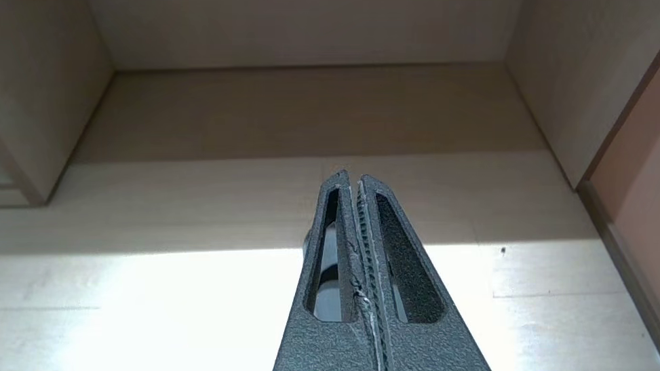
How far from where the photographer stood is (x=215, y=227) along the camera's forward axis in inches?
35.81

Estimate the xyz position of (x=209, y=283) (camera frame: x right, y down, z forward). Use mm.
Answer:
(-228, 185, 822)

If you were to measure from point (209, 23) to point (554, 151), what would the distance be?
3.085 feet

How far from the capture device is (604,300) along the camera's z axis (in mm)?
790

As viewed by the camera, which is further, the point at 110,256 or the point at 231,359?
the point at 110,256

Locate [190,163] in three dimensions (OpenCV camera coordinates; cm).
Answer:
(-33.1, -5.2, 103.4)

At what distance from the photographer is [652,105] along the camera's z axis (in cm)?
75.7

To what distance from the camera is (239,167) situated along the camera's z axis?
102.6 cm

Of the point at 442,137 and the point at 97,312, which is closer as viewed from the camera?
the point at 97,312

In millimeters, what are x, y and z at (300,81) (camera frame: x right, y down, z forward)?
(-85, -292, 1245)

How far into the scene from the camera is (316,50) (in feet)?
4.14

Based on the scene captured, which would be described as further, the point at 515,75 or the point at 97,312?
the point at 515,75

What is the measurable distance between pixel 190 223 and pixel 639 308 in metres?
0.87

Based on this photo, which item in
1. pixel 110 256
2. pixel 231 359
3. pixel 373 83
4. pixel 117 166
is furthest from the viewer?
pixel 373 83

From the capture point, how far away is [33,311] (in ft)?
2.56

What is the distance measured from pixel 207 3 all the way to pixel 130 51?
0.921 ft

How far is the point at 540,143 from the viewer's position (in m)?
1.07

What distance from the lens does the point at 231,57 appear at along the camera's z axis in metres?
1.27

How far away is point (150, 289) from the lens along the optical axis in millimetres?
811

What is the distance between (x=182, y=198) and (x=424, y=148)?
1.883ft

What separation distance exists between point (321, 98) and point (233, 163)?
32.0 cm

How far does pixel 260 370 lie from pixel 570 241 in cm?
64.7

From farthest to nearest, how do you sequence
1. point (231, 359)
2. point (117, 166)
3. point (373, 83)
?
point (373, 83)
point (117, 166)
point (231, 359)
